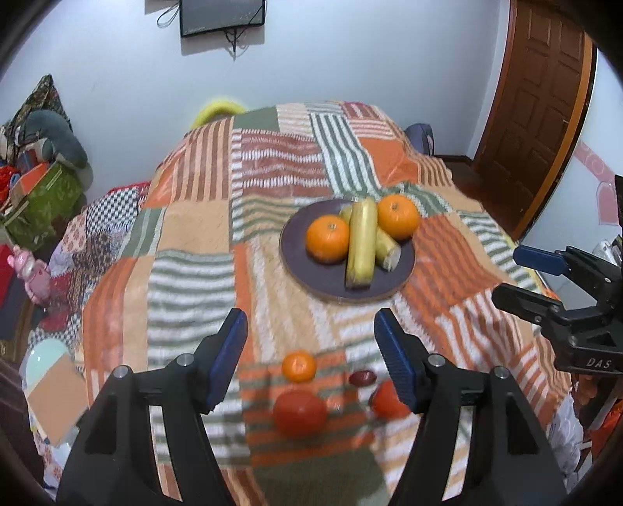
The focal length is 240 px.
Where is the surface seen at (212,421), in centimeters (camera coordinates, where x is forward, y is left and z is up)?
(17.7, 9.9, -16.8)

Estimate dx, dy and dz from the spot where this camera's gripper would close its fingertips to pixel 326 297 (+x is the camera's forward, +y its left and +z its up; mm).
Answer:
(148, -17, -19)

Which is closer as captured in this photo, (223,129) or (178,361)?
(178,361)

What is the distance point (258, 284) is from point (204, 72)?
117.6 cm

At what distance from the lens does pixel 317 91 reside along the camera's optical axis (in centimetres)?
112.6

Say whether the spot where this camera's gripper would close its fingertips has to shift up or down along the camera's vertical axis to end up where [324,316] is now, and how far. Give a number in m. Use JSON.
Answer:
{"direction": "down", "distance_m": 0.040}

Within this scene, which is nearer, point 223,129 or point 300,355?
point 300,355

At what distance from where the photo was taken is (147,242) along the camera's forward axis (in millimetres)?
316

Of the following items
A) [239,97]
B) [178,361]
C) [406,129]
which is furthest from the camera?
[406,129]

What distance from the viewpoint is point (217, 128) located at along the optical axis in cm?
46.0

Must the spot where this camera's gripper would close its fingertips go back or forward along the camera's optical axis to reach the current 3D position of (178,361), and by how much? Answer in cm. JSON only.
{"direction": "back", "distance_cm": 6.0}

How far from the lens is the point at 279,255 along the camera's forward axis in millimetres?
324

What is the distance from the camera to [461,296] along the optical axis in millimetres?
276

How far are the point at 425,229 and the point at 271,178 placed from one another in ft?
0.966

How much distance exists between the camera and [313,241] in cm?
30.7

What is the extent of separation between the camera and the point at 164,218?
0.349m

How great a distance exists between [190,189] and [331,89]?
114.2cm

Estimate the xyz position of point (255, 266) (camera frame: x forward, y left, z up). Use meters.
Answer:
(0.318, 0.077, -0.020)

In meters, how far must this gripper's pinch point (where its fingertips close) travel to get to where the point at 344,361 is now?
0.134

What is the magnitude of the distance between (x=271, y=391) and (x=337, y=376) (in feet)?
0.228

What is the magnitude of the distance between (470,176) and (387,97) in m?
1.127

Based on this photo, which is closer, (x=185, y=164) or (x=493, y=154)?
(x=185, y=164)

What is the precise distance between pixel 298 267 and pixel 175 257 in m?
0.178

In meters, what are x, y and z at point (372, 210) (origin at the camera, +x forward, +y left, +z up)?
(0.292, -0.076, 0.051)

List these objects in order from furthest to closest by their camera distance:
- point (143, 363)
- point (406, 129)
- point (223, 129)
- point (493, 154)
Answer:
point (493, 154), point (406, 129), point (223, 129), point (143, 363)

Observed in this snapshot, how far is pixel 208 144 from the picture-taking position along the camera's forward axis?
17.41 inches

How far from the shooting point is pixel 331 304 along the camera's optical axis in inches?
11.01
